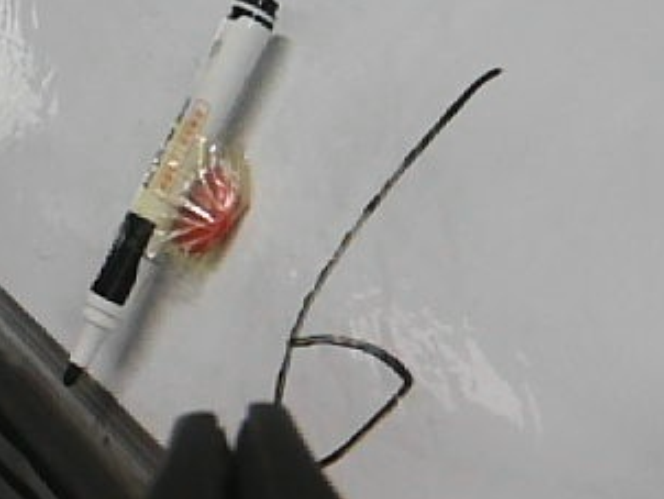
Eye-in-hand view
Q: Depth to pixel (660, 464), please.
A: Approx. 23.7 cm.
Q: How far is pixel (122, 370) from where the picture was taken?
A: Approx. 35.8 cm.
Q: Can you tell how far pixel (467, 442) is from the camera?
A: Approx. 26.8 cm.
